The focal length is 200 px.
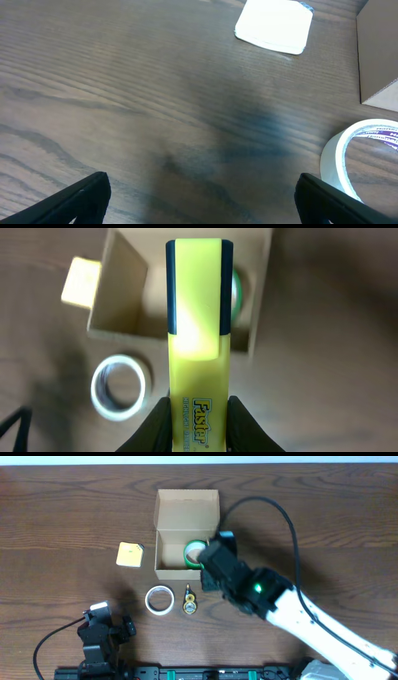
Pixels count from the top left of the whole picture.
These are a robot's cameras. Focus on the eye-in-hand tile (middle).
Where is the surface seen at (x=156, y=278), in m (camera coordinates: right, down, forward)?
(-0.067, -0.101, 0.333)

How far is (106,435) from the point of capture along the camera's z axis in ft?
1.052

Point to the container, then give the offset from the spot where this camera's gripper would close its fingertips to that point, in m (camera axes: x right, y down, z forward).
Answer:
(118,296), offset (-0.108, -0.093, 0.183)

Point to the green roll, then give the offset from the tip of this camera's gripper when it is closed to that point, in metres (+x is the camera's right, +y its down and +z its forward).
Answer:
[237, 287], offset (0.056, -0.107, 0.185)

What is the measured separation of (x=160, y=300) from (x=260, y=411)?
0.739 ft

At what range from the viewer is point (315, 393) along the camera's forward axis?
0.267 m

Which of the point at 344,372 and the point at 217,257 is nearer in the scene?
the point at 217,257

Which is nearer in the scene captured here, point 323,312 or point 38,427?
point 323,312

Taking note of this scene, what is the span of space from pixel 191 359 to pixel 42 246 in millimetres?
479

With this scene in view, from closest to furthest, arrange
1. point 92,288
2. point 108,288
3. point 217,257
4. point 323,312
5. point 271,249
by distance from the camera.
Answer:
point 217,257
point 108,288
point 323,312
point 271,249
point 92,288

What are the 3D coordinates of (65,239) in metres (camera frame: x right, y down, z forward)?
(-0.254, -0.192, 0.385)

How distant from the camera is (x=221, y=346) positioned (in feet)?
0.250

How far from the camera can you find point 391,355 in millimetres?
253

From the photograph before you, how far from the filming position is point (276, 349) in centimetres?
28.3

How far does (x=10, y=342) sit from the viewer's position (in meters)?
0.384

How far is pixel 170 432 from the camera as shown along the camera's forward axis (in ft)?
0.273

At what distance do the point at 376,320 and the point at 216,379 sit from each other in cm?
29.5

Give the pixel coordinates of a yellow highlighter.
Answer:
(198, 321)

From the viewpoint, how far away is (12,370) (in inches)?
14.77

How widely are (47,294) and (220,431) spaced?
17.14 inches
